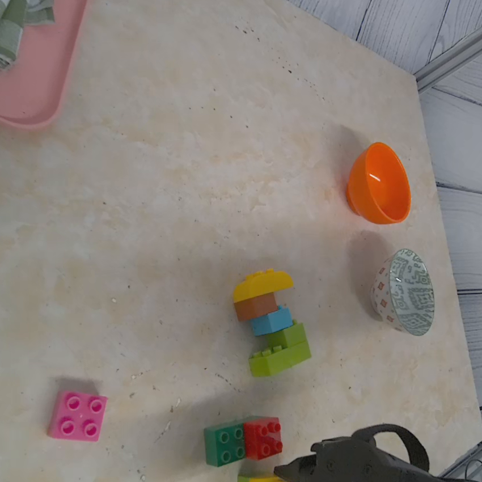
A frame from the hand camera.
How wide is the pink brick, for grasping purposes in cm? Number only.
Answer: 3.5
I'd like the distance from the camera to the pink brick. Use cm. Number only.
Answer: 28.0
